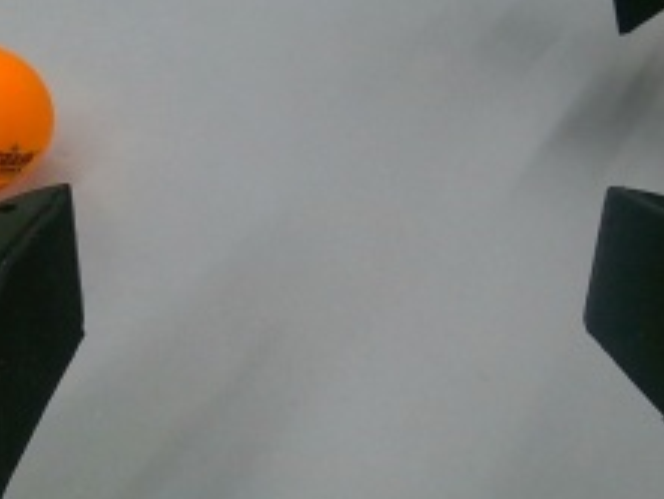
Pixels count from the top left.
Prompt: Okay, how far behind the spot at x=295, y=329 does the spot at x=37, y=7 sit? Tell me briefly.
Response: The spot at x=37, y=7 sits 4.4 cm further back.

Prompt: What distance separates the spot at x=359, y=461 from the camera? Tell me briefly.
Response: 17.5 cm from the camera.

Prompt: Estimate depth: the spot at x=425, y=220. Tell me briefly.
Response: That's 23.2 cm.

